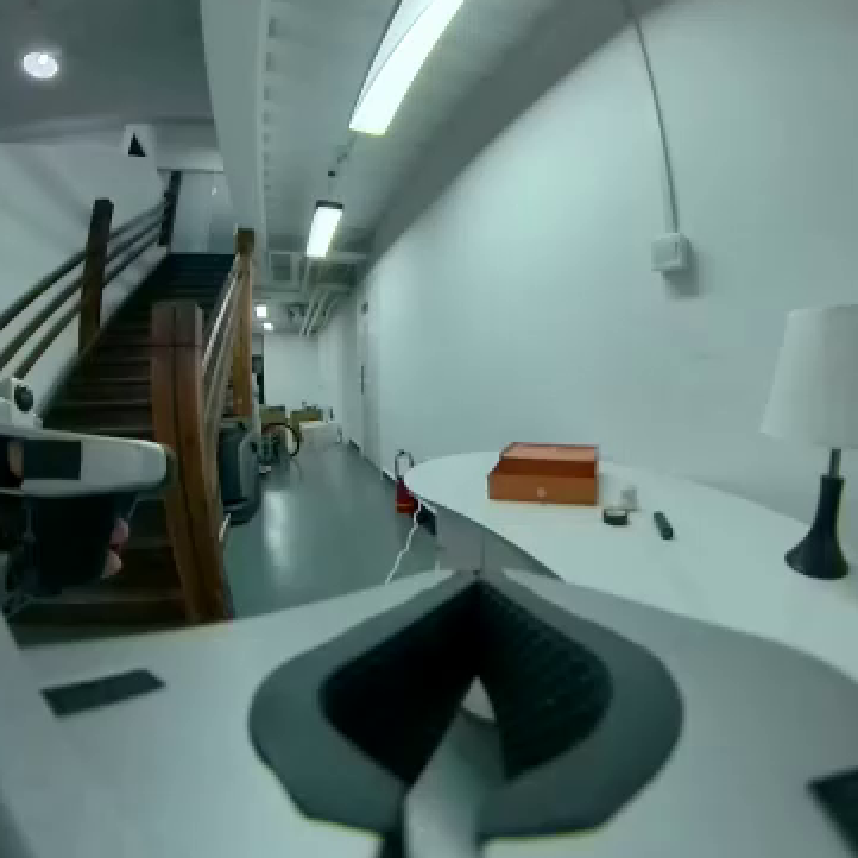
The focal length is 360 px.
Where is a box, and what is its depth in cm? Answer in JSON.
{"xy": [552, 481], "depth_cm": 74.2}
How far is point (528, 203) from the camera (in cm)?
138.3
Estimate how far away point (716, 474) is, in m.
0.77
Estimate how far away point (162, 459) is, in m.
0.15
